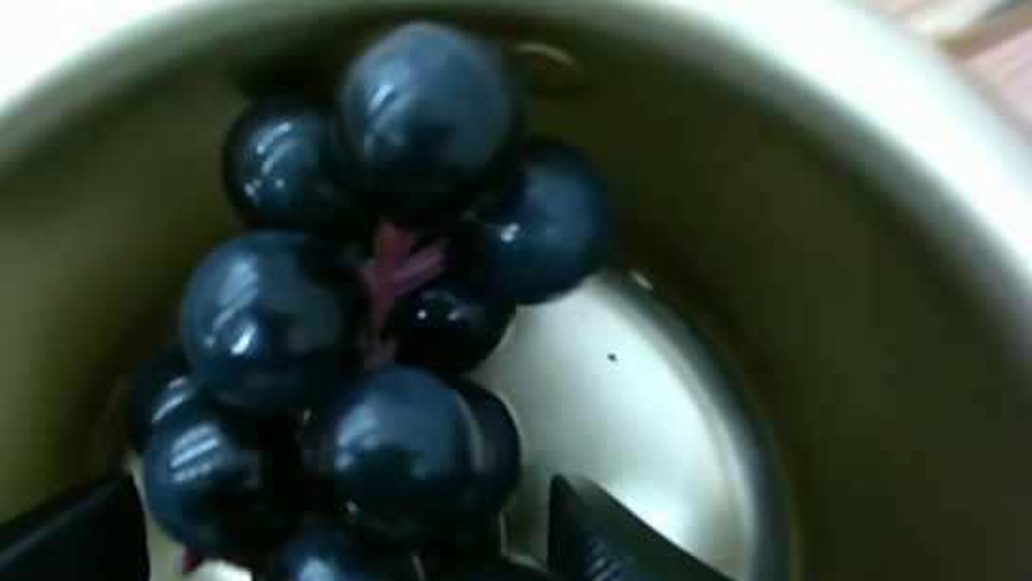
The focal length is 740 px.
Tell me if the fruit located at [431, 99] is wider than 1 centimetre. Return a boolean. -> true
